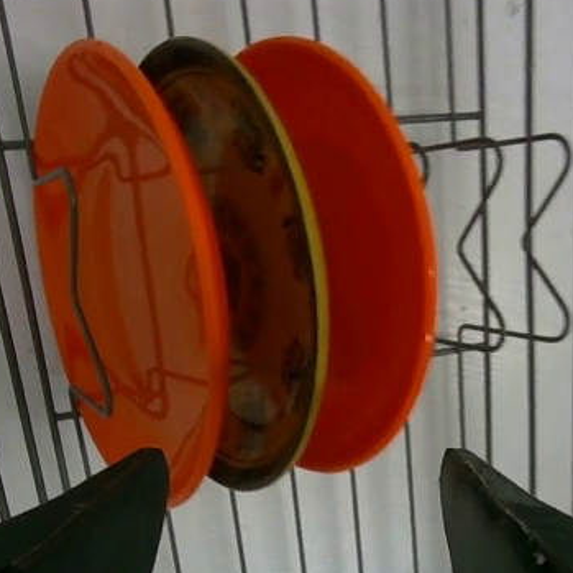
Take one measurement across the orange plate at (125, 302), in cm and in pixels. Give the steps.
Real size ≈ 13.6 cm
Opposite edges: (91, 40), (172, 504)
Size in the image = √((172 − 91)² + (504 − 40)²) = 471 px
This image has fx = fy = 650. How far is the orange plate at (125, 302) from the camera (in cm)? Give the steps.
Depth = focal length × real size ÷ size in the image = 650 × 13.6 ÷ 471 = 18.8 cm
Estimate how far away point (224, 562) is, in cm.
32.4
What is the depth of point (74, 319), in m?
0.24
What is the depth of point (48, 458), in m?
0.29
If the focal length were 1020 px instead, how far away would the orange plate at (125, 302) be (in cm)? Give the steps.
Depth = focal length × real size ÷ size in the image = 1020 × 13.6 ÷ 471 = 29.5 cm
